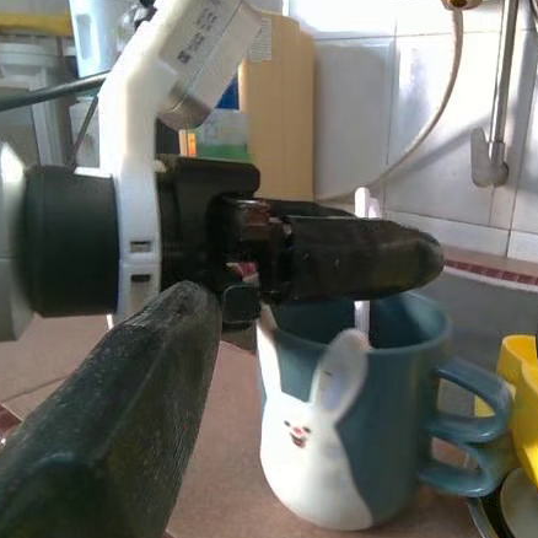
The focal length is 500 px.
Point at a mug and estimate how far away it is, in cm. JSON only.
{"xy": [353, 420], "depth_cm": 18.1}
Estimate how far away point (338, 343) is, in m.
0.17
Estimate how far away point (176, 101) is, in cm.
15.1
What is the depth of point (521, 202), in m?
0.64
